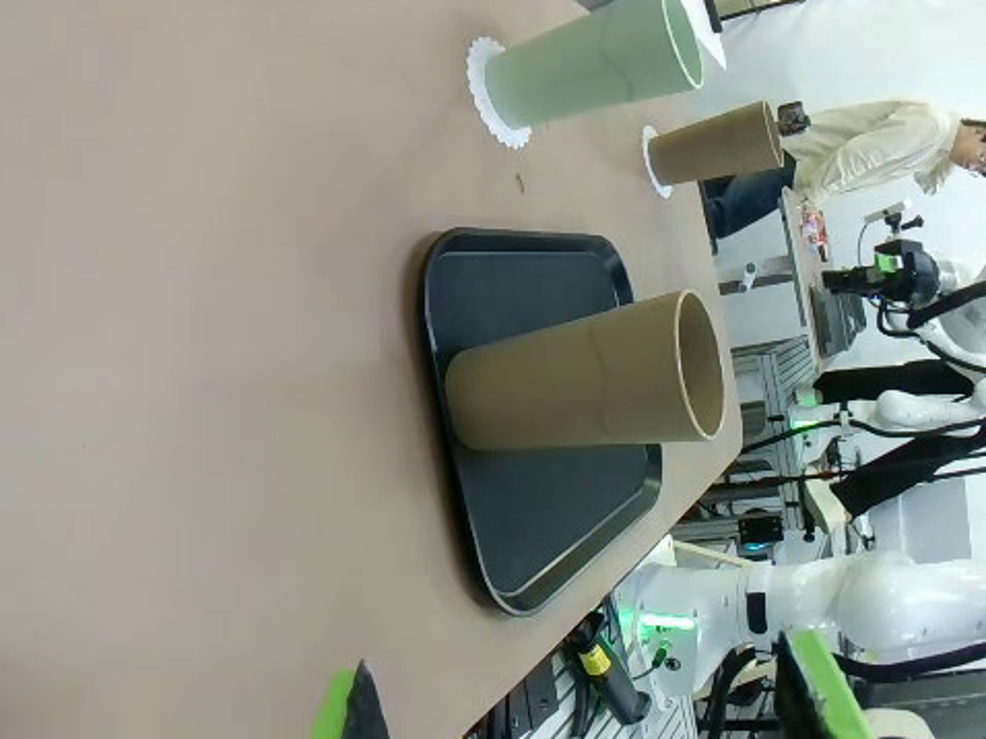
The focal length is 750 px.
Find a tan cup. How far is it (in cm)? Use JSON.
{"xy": [584, 372], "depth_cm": 40.7}
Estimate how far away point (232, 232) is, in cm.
31.9
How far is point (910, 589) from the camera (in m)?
0.811
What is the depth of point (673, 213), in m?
0.979
